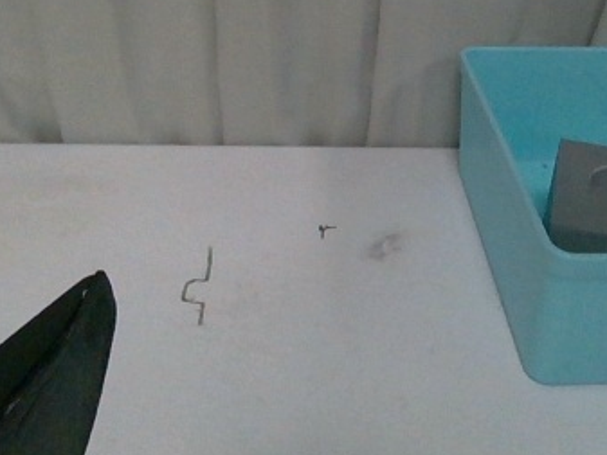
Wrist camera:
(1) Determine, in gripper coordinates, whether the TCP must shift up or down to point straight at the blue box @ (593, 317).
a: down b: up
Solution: a
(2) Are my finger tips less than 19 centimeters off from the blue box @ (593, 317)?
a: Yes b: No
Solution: b
